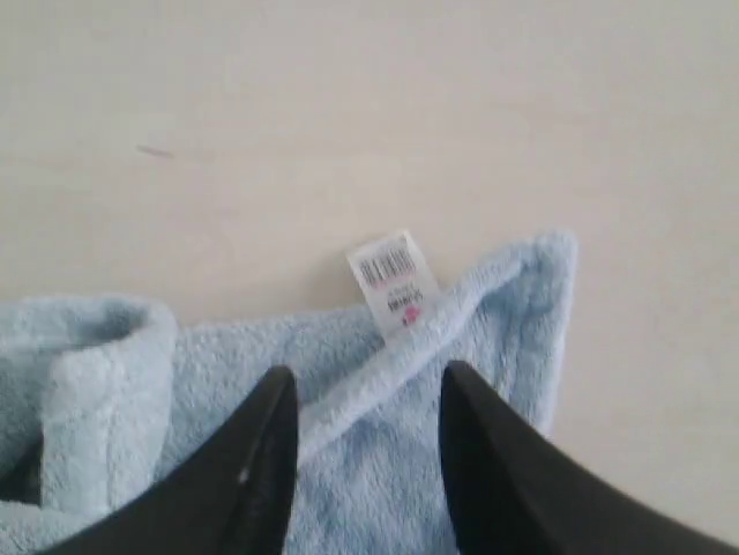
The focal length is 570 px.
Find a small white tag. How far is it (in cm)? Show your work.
Position in the image: (393, 281)
Edge pixels: (376, 240), (415, 322)
Apparent size = √((415 - 376)² + (322 - 240)²) = 91 px
True size ≈ 3.8 cm
Depth = focal length · true size / apparent size = 570 · 3.8 / 91 = 23.8 cm
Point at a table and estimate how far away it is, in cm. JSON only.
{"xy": [348, 116], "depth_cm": 25.1}
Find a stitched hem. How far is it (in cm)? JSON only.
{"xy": [462, 303], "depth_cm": 22.7}
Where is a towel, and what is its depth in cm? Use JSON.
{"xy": [370, 464], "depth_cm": 21.6}
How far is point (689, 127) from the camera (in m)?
0.241
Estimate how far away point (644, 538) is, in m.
0.060
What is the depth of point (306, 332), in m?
0.229
